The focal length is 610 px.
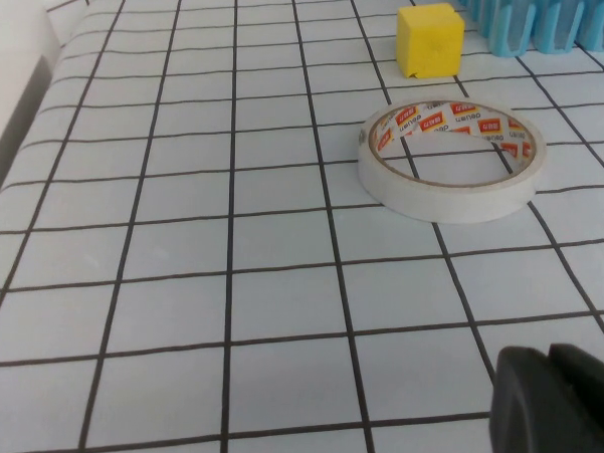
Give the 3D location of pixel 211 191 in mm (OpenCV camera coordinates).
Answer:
(-49, -19, 330)

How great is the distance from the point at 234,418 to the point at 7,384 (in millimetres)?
91

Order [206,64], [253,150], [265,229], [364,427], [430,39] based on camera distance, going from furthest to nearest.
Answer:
[206,64], [430,39], [253,150], [265,229], [364,427]

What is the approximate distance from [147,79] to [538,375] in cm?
39.2

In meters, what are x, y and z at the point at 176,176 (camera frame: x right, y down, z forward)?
(-0.070, -0.028, 0.343)

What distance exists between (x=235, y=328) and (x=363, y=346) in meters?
0.053

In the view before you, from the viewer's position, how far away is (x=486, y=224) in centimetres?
29.7

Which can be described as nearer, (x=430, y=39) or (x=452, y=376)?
(x=452, y=376)

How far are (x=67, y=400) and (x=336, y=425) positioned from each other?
100 mm

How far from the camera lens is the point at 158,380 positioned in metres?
0.235

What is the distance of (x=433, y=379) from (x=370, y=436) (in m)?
0.035

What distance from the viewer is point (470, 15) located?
504 millimetres

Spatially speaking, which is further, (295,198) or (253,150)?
(253,150)

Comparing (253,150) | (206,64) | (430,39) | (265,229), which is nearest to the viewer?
(265,229)

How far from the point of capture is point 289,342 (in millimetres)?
246

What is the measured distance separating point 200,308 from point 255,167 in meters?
0.110

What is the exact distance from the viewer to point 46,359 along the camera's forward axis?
246 mm

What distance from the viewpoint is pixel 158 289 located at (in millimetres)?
273

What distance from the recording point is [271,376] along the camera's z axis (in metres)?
0.234

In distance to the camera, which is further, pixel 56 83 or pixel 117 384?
pixel 56 83

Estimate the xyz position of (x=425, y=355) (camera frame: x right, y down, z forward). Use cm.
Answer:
(4.8, 5.0, 23.8)

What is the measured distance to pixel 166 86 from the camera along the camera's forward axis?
1.406 feet

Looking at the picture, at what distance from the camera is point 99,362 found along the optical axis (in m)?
0.243
